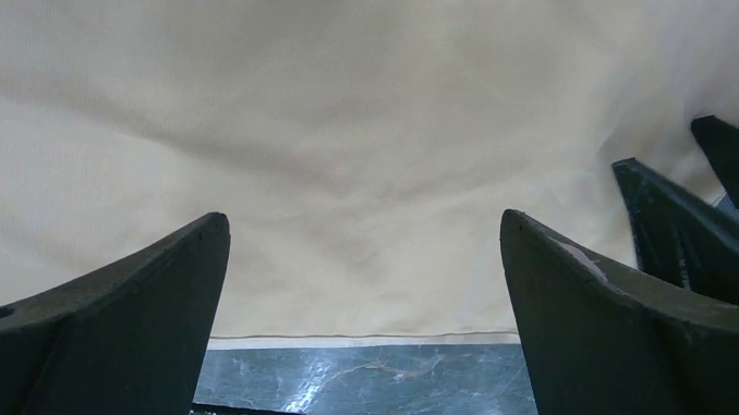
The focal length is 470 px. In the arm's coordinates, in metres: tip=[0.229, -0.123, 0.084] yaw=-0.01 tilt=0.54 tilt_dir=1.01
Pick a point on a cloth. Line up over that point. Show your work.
Cloth: at (355, 74)
Spot straight below the gripper: (312, 138)
Offset right in the picture ≈ 0.021 m
Offset up in the picture ≈ 0.028 m
Picture right, in the arm's axes = (cos(yaw), sin(yaw)) = (cos(-0.01), sin(-0.01)) = (1.000, -0.010)
Picture up, in the arm's axes = (-sin(yaw), cos(yaw)) = (0.010, 1.000)
Move = offset right × picture right + offset up × picture up = 0.021 × (1.000, -0.010) + 0.028 × (0.010, 1.000) = (0.021, 0.028) m
Target = tip + move = (0.229, -0.123) + (0.021, 0.028) = (0.250, -0.095) m
Length of the move = √(0.021² + 0.028²) = 0.035 m
Lined up before moving (within 0.02 m)? 0.035 ≥ 0.02, so no
